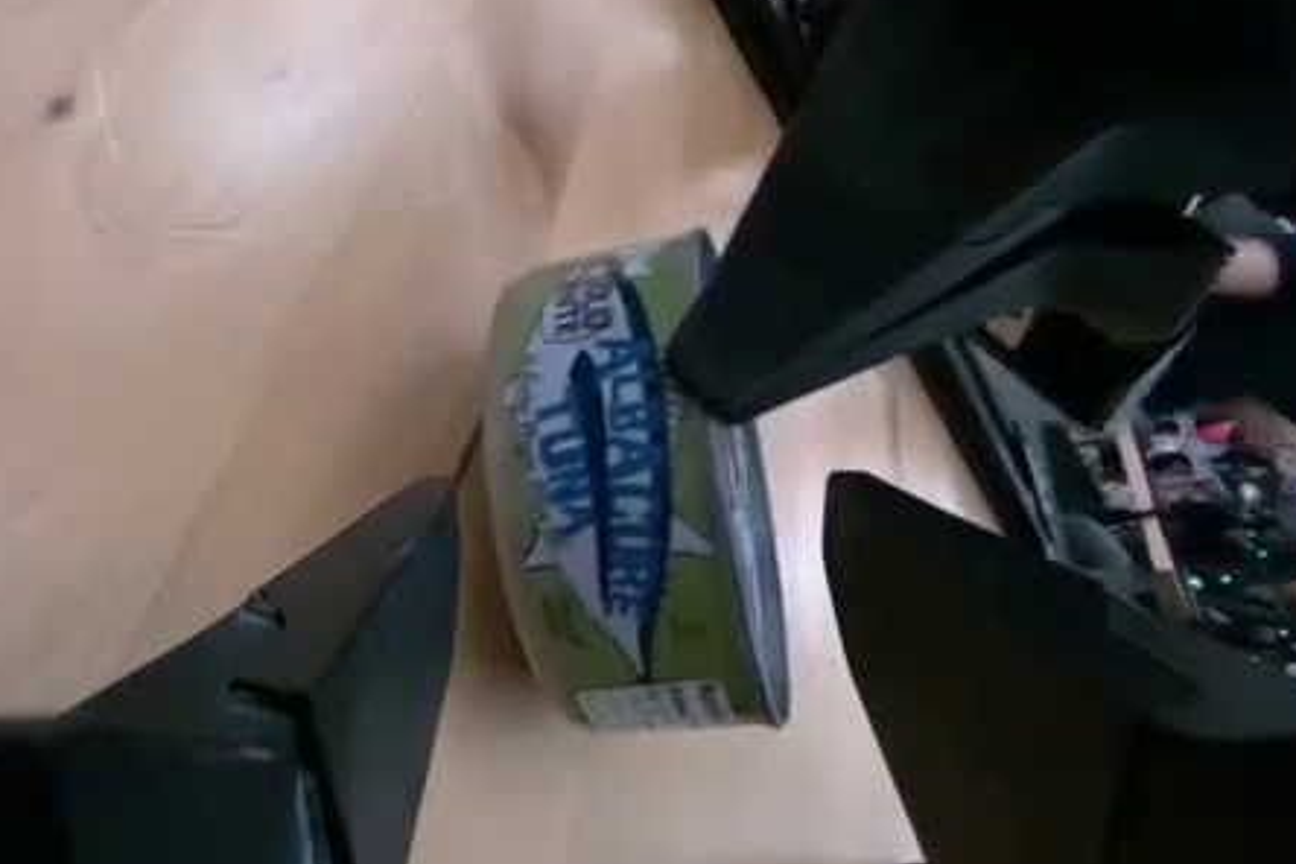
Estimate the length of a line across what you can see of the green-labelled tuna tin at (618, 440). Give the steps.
Real size: about 6.9 cm
Edges: (589, 257), (664, 727)
Size in the image = sqrt((664 - 589)^2 + (727 - 257)^2) = 476 px
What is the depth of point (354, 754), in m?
0.069
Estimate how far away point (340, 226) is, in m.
0.152
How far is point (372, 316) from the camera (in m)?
0.153
